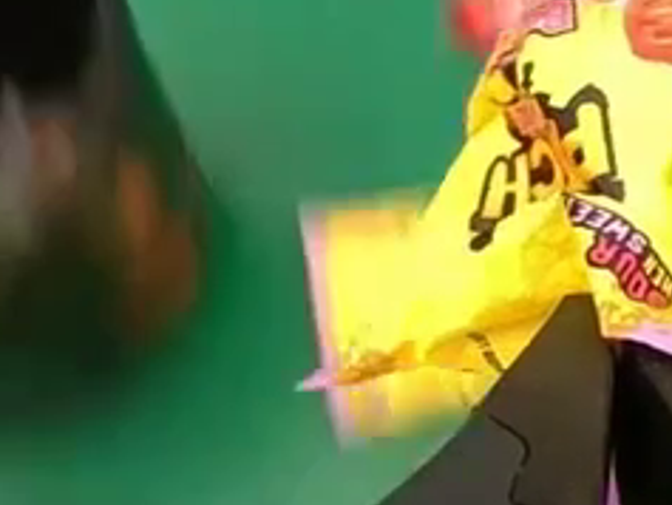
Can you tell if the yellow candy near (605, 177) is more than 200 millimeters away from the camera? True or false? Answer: False
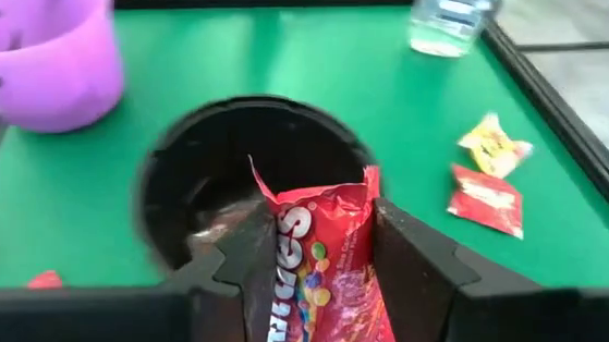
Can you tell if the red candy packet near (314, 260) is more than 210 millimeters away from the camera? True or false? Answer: False
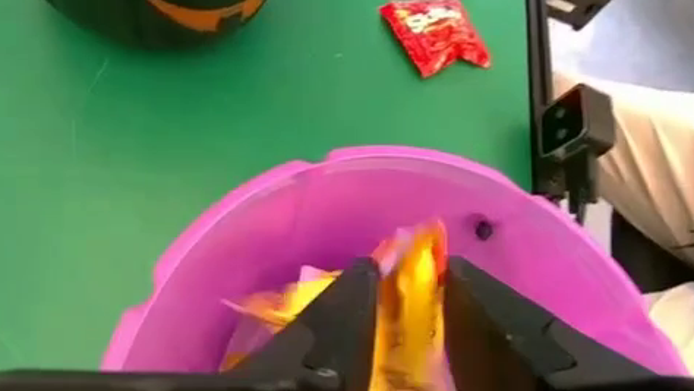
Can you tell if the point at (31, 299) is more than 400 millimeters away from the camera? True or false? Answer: False
